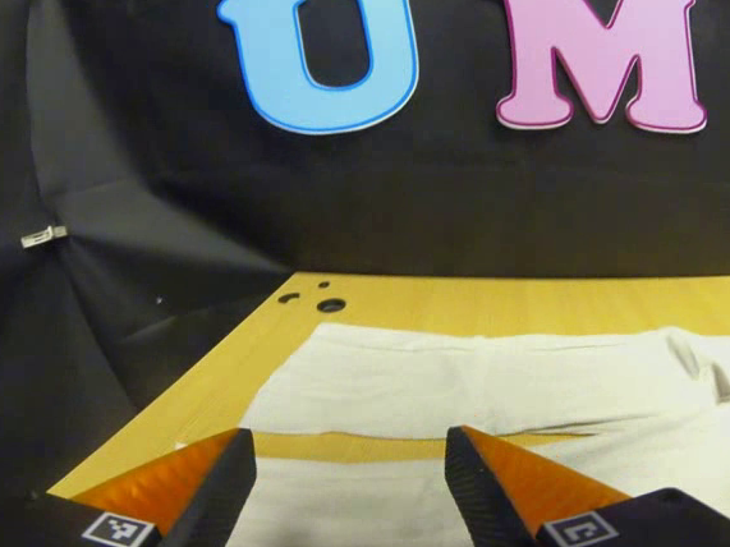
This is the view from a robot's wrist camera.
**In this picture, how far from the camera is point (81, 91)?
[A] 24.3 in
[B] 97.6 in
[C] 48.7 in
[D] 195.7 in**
[A] 24.3 in

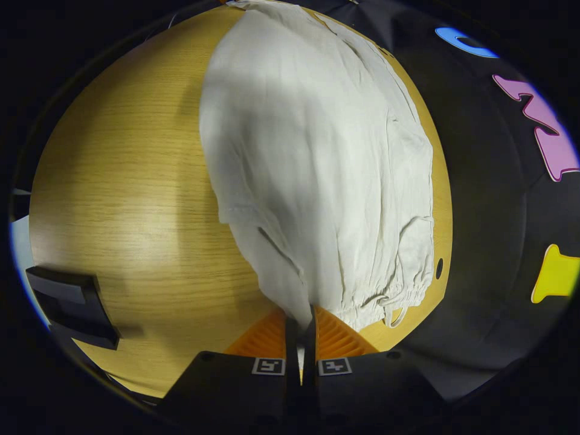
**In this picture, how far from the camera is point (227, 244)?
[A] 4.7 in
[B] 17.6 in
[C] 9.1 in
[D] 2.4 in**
[A] 4.7 in

